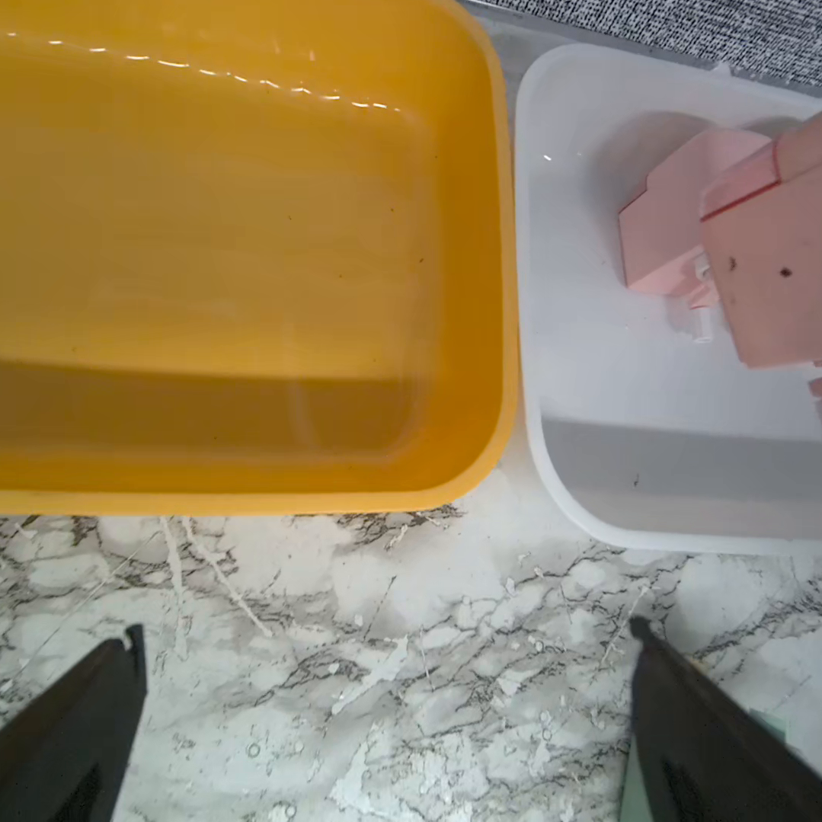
Q: is the white box seen at <599, 398> left of the jaws
A: no
Q: is the gripper right of the yellow box seen at <100, 264>
A: yes
Q: How far does the arm still need to advance before the fingertips are even with the yellow box seen at <100, 264>? I need it in mm. A rough figure will do.
A: approx. 190mm
Q: If the gripper moves 400mm in the direction it points, is it still short of the white box seen at <599, 398>, or not?
A: no
